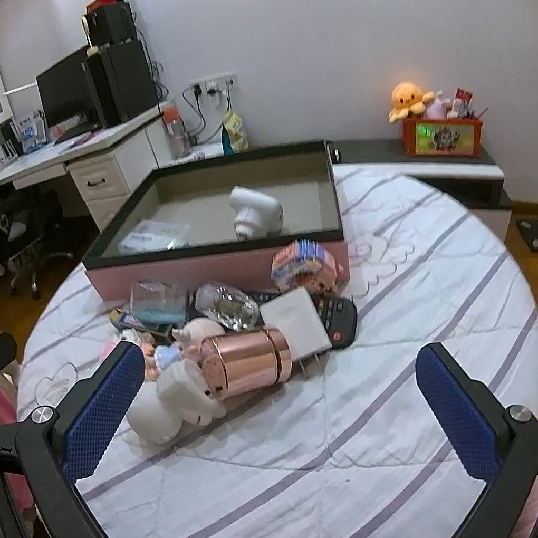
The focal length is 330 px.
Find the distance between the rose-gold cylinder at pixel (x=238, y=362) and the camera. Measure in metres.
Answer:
About 0.198 m.
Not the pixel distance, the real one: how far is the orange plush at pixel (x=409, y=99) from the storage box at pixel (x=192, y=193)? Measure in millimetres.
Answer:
About 995 mm.
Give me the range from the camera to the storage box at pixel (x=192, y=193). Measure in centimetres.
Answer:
About 49.9 cm.
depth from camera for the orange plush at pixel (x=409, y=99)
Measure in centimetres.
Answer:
About 107.9 cm.
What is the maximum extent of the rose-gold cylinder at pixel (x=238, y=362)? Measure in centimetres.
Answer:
About 5.9 cm.
